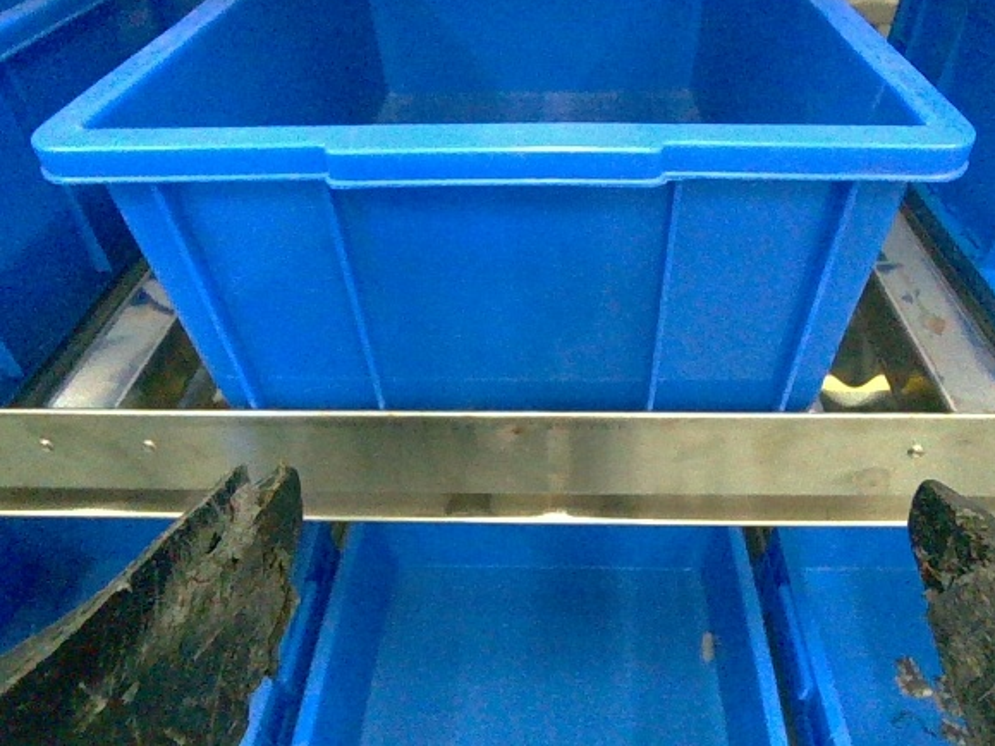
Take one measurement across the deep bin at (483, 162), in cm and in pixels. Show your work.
Actual span: about 34.0 cm
Edges: (43, 165), (964, 165)
Span in pixels = 964 - 43 = 921 px
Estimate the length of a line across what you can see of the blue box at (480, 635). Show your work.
Actual span: about 41.7 cm
Edges: (322, 635), (763, 635)
Span in pixels = 763 - 322 = 441 px
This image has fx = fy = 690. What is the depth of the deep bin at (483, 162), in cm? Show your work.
Distance = focal length * actual span / span in pixels = 690 * 34.0 / 921 = 25.5 cm
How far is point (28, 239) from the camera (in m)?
0.410
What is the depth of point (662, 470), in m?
0.324
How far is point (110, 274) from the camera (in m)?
0.462
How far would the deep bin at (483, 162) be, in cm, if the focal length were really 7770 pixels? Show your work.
Distance = focal length * actual span / span in pixels = 7770 * 34.0 / 921 = 286.8 cm
